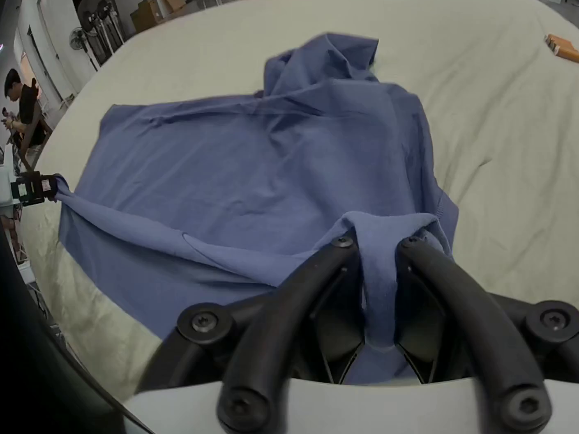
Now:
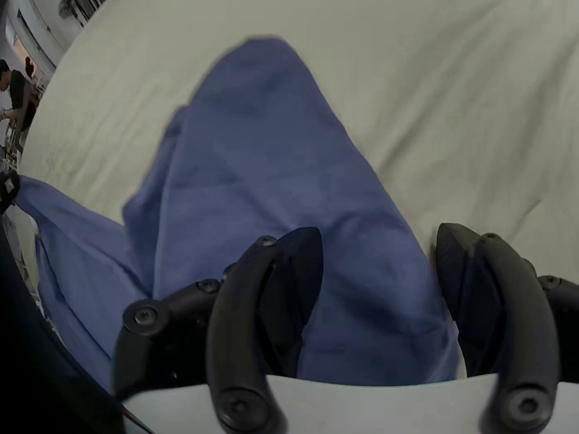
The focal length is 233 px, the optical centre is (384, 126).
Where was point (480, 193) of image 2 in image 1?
[453, 154]
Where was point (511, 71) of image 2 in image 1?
[469, 94]
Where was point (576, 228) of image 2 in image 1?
[520, 174]
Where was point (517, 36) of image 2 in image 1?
[475, 74]
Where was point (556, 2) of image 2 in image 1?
[510, 45]
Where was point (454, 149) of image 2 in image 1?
[436, 135]
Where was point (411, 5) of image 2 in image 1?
[407, 61]
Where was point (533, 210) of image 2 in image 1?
[486, 163]
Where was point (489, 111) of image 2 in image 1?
[455, 116]
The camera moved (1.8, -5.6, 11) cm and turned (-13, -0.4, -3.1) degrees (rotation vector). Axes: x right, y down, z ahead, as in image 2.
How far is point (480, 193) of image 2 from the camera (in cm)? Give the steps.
Match in image 1: (453, 154)
Lens distortion: too large to triangulate
Estimated depth: about 11.6 cm
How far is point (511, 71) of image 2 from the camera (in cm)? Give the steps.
Match in image 1: (469, 94)
Lens distortion: too large to triangulate
Estimated depth: about 16.1 cm
